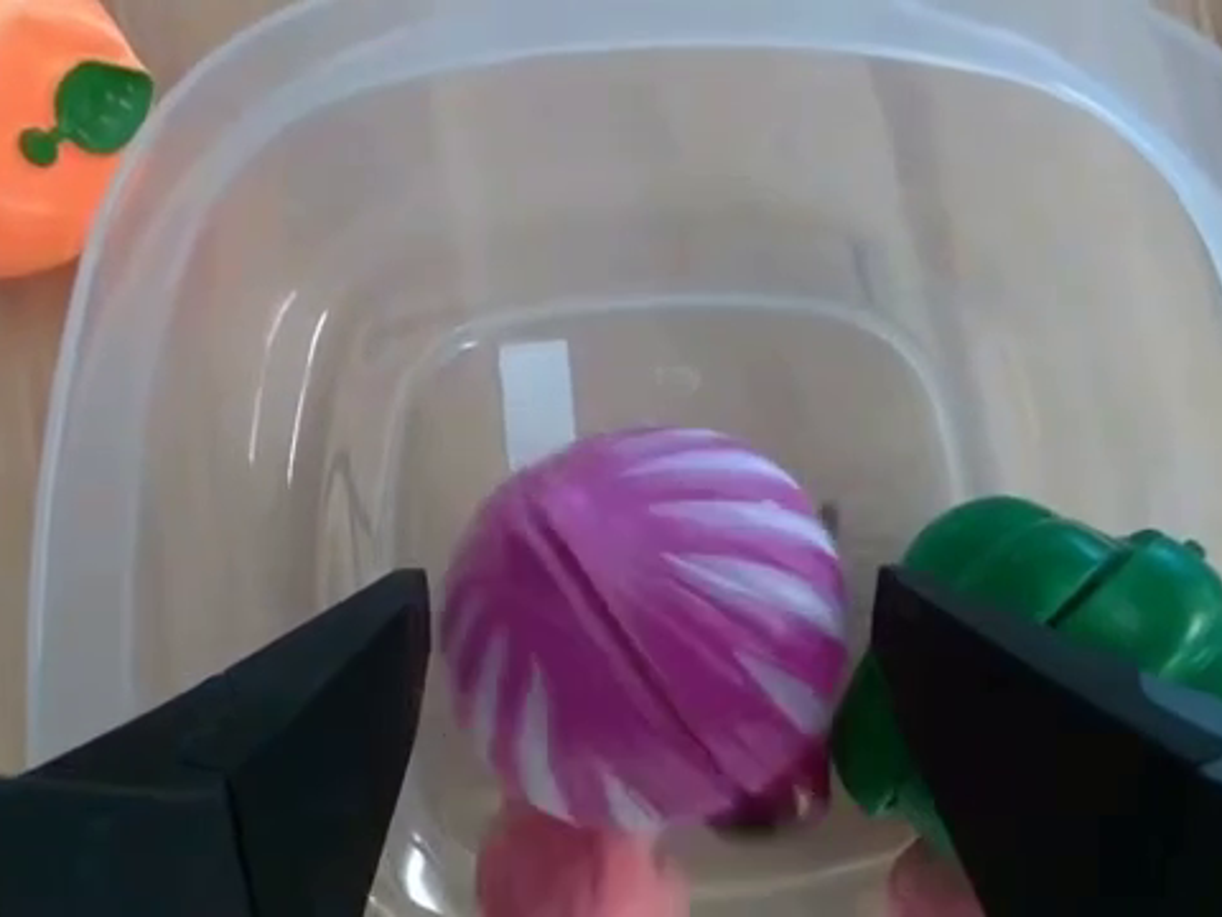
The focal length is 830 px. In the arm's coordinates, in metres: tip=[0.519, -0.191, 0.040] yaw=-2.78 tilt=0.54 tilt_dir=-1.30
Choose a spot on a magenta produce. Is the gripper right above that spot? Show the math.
Magenta produce: pixel (645, 625)
Where the gripper would land: (668, 607)
Offset right in the picture ≈ -0.007 m
Offset up in the picture ≈ -0.002 m
Picture right, in the arm's axes = (cos(yaw), sin(yaw)) = (cos(-2.78), sin(-2.78)) = (-0.935, -0.354)
Picture up, in the arm's axes = (-sin(yaw), cos(yaw)) = (0.354, -0.935)
Move = offset right × picture right + offset up × picture up = -0.007 × (-0.935, -0.354) + (-0.002) × (0.354, -0.935) = (0.006, 0.004) m
Goal = tip + move = (0.519, -0.191) + (0.006, 0.004) = (0.525, -0.187) m
Distance to move = √(0.006² + 0.004²) = 0.007 m
Lined up (within 0.02 m)? 0.007 < 0.02, so yes
